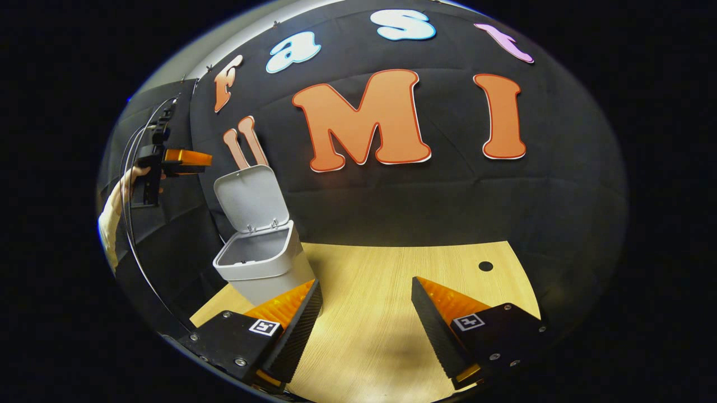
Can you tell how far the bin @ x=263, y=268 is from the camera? 30.0 cm or so.
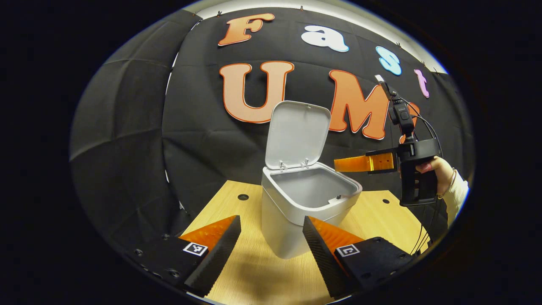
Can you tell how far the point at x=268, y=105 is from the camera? 54.4 cm or so.
